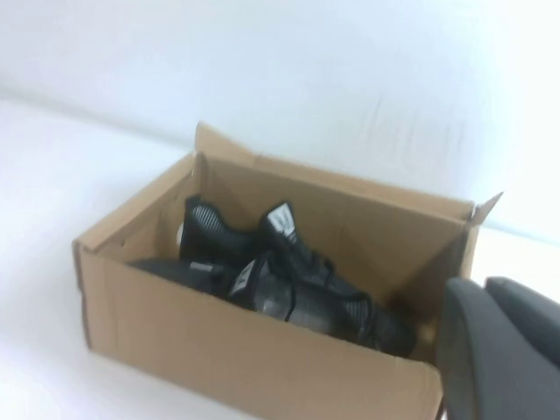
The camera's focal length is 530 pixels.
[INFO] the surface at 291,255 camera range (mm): 516
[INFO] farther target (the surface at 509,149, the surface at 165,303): surface at 509,149
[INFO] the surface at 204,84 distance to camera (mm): 849
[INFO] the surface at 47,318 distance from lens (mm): 544
